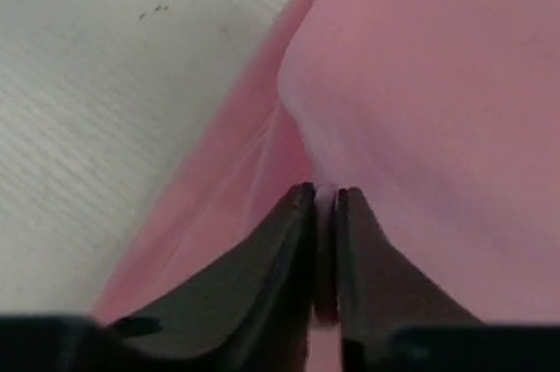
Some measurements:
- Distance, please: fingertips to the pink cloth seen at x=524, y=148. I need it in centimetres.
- Approx. 9.0 centimeters.
